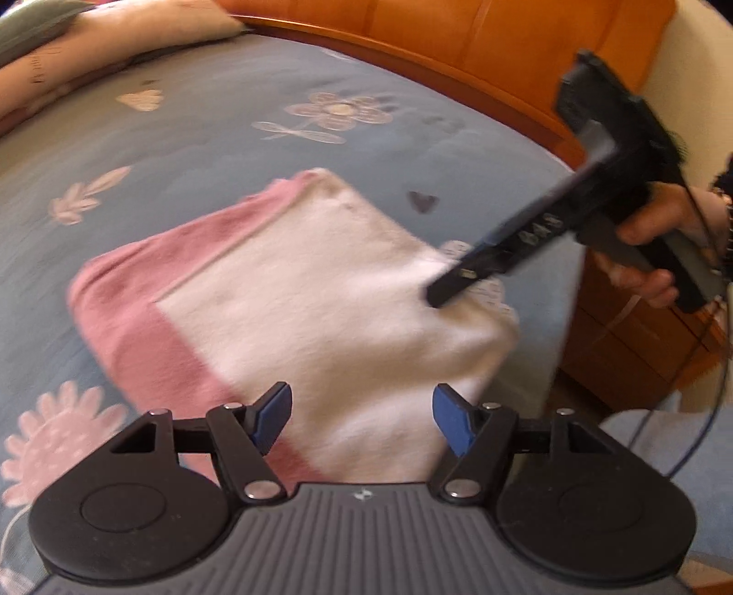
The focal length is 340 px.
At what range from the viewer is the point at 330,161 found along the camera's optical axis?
15.08 inches

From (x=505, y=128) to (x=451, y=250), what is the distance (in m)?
0.467

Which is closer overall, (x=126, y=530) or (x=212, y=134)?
(x=126, y=530)

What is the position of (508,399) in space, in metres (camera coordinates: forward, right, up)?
(0.257, 0.119, -0.073)

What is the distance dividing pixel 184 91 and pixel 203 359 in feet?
1.731

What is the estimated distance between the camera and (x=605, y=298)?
597mm

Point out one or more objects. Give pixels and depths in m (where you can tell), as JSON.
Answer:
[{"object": "folded garment", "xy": [293, 284]}, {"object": "wooden nightstand", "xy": [642, 347], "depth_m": 0.585}, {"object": "wooden headboard", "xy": [458, 36], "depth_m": 0.536}, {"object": "patterned pillow", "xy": [92, 55]}, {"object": "blue flowered bedsheet", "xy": [228, 137], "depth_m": 0.380}, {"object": "dangling cable", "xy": [704, 433]}]

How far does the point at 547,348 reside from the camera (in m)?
0.298

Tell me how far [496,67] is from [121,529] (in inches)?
32.23

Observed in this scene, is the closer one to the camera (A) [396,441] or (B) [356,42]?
(A) [396,441]

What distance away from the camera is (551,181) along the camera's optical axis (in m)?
0.499

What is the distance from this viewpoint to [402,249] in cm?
29.3

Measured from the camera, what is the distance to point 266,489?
6.3cm

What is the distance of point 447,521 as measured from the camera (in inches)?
2.09

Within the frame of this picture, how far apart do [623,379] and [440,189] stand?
0.711m

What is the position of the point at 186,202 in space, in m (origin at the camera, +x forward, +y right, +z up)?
(0.300, -0.179, 0.110)

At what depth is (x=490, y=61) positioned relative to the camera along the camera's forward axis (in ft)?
1.779

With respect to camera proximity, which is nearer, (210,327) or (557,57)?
(210,327)
